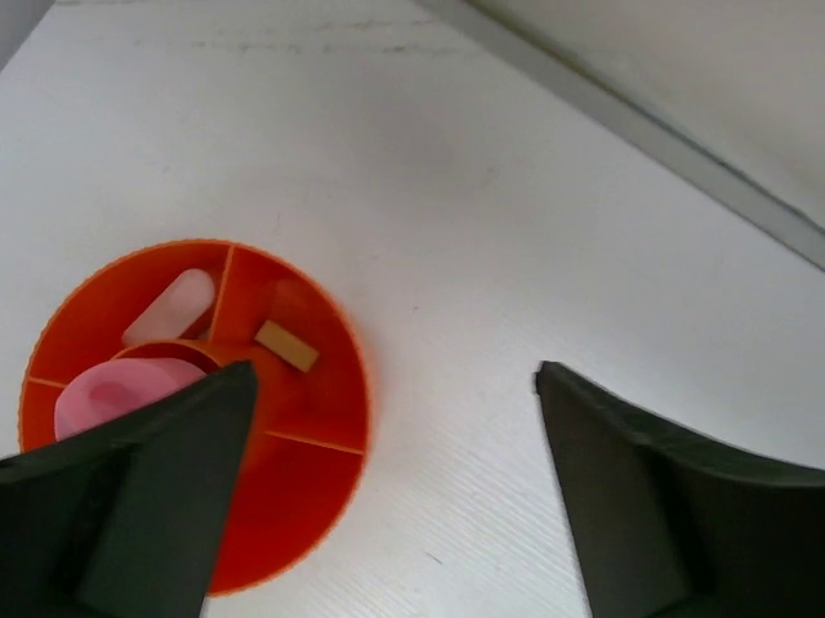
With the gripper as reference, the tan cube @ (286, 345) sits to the left.
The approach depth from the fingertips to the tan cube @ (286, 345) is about 6 centimetres.
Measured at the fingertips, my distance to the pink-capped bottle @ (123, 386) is 8 centimetres.
